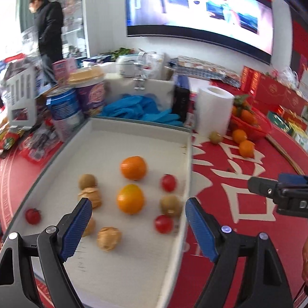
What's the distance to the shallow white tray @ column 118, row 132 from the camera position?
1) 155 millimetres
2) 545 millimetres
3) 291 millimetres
3) 291 millimetres

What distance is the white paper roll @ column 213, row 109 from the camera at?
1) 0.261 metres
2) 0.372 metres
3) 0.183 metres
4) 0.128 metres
1) 0.261 metres

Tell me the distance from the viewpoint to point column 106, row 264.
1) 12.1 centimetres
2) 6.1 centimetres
1) 12.1 centimetres

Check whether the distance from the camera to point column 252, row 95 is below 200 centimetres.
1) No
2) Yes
2) Yes

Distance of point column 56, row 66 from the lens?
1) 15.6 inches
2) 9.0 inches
2) 9.0 inches

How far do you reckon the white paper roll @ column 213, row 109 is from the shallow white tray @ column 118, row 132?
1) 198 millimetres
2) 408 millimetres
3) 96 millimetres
1) 198 millimetres

